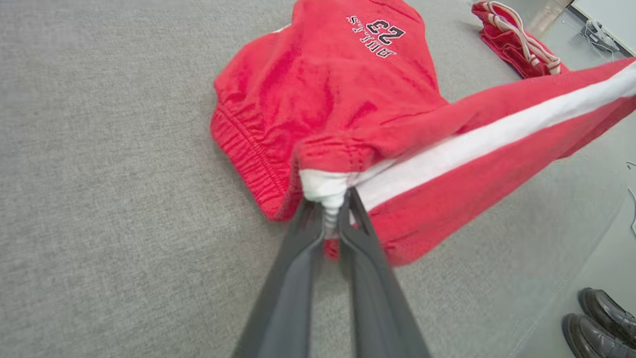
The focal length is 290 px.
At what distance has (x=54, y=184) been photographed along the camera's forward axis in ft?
0.455

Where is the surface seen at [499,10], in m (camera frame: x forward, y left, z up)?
(0.421, -0.273, 0.254)

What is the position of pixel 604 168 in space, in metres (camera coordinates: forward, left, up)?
(0.381, -0.395, 0.014)

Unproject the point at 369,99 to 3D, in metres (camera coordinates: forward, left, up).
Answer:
(0.212, -0.038, 0.059)

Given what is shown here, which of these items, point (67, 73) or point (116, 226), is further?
point (67, 73)

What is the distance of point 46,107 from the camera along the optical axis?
156 mm

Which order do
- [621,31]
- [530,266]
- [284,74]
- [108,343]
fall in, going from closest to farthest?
[108,343], [284,74], [530,266], [621,31]

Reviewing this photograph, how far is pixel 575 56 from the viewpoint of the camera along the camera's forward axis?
7.152 ft

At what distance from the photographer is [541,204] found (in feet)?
0.908

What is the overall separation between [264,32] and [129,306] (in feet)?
0.750

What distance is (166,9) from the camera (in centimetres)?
23.5

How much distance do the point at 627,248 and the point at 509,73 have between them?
0.976 metres

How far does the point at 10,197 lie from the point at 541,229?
375 millimetres

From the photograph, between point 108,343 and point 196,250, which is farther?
point 196,250

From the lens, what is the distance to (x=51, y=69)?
0.170 metres

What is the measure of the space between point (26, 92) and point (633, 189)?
1803mm

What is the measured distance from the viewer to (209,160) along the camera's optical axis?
173 mm

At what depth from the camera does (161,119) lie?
0.176 meters

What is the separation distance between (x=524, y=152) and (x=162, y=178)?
0.667 ft

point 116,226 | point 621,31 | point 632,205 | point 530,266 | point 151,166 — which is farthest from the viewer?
point 621,31

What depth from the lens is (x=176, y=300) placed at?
134 millimetres

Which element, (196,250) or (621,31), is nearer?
(196,250)

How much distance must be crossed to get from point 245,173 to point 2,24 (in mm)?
189
